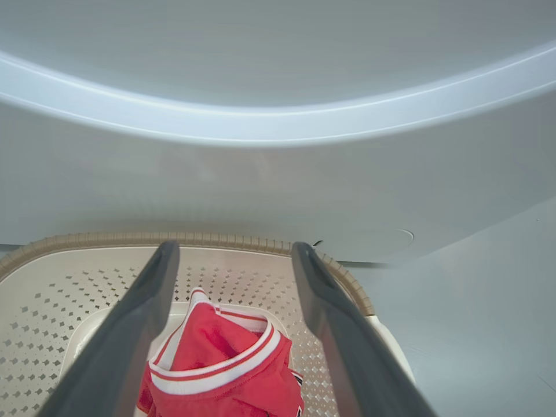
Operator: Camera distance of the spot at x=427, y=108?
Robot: Close to 0.164m.
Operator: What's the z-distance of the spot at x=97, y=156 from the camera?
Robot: Depth: 0.161m.
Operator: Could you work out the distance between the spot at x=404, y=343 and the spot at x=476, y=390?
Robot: 0.107m
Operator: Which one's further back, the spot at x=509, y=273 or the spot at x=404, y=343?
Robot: The spot at x=509, y=273 is further away.
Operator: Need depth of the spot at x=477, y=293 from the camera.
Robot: The spot at x=477, y=293 sits about 0.443m away.
